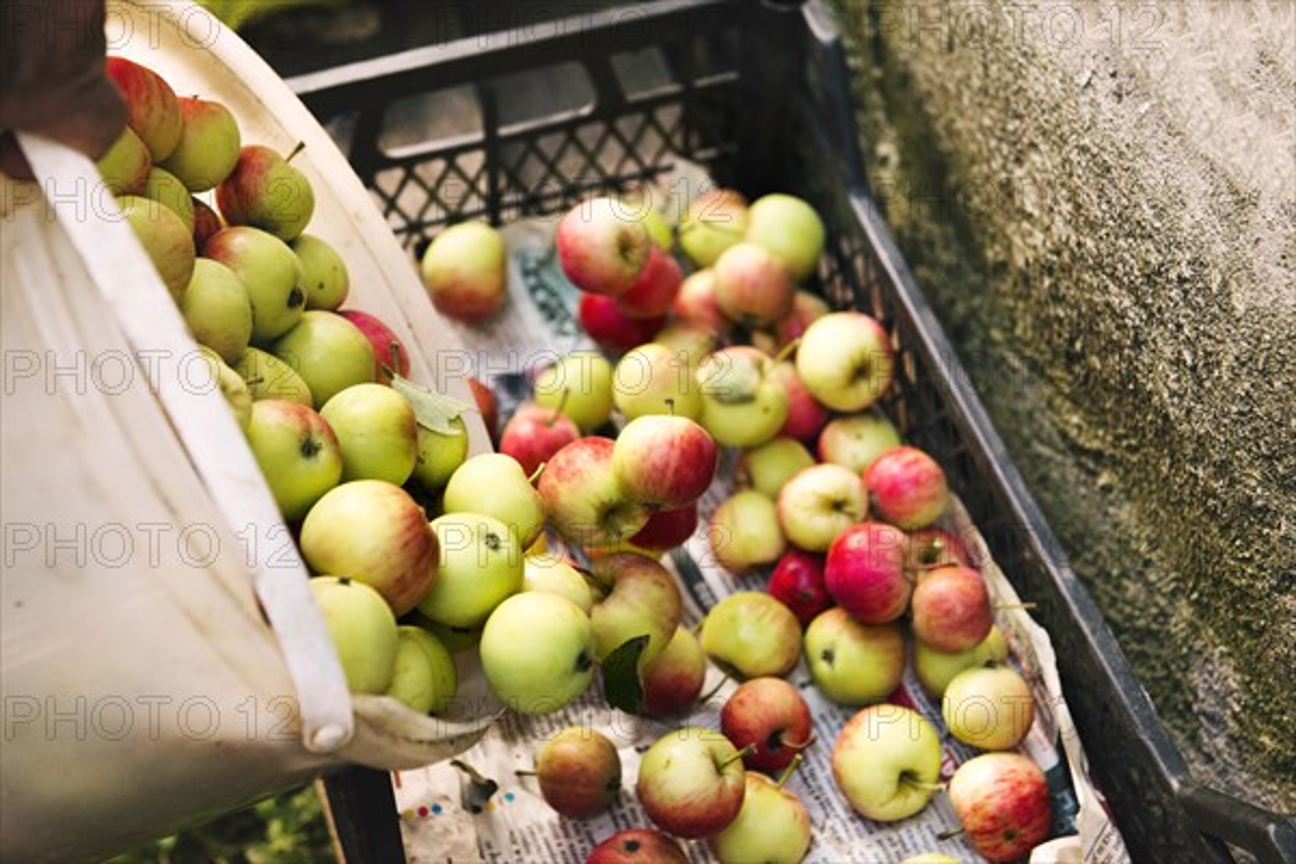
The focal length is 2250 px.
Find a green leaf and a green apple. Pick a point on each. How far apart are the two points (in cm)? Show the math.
Green leaf: pixel (433, 407), depth: about 111.3 cm
Green apple: pixel (372, 541), depth: about 97.8 cm
Gap across the image: about 6.1 cm
Depth gap = 111.3 - 97.8 = 13.5 cm
Total distance = sqrt(gap across the image^2 + depth gap^2) = sqrt(6.1^2 + 13.5^2) = 14.8 cm
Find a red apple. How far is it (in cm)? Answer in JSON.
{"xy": [869, 573], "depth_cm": 121.6}
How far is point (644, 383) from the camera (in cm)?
128.9
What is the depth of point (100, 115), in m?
0.916
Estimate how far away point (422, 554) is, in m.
0.996
